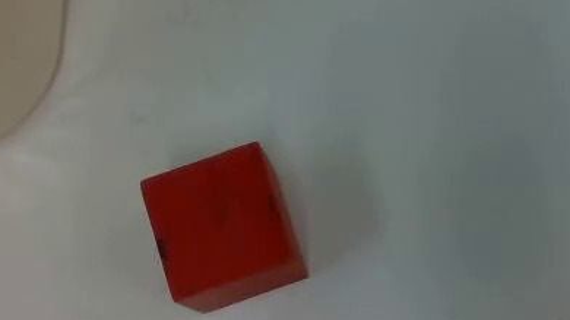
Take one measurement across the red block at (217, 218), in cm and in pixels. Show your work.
Physical size: about 6.0 cm
Endpoints: (198, 161), (245, 298)
Apparent size = sqrt((245 - 198)^2 + (298 - 161)^2) = 145 px
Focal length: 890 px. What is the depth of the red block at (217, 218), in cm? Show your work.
Distance from the camera = focal length * physical size / apparent size = 890 * 6.0 / 145 = 36.8 cm
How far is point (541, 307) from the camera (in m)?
0.374
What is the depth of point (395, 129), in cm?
39.6
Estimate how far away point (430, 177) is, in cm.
39.0
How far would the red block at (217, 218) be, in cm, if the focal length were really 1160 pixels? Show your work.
Distance from the camera = focal length * physical size / apparent size = 1160 * 6.0 / 145 = 48.0 cm
